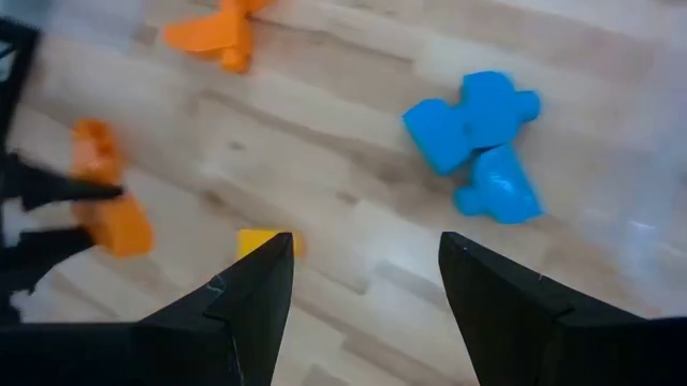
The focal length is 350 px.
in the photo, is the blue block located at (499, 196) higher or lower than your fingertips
In the photo, the blue block located at (499, 196) appears higher than the fingertips.
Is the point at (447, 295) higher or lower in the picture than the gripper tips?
The point at (447, 295) is lower in the picture.
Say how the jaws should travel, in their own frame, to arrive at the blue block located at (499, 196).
Using the gripper's own axes, the move from the fingertips to the blue block located at (499, 196) is 11.8 cm right, 4.9 cm down and 17.0 cm forward.
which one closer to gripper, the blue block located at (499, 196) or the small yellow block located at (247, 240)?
Out of the blue block located at (499, 196) and the small yellow block located at (247, 240), the TCP is closer to the blue block.
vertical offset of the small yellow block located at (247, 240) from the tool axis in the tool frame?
The up/down offset of the small yellow block located at (247, 240) from the tool axis, in the gripper's own frame, is 11.5 cm down.
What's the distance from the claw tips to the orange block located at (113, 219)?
The orange block located at (113, 219) is located 27.8 cm from the end effector's fingertips.
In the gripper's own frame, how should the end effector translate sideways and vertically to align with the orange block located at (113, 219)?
In the gripper frame, pointing the fingers straight at the orange block located at (113, 219) calls for a shift of 20.6 cm left and 7.1 cm down.
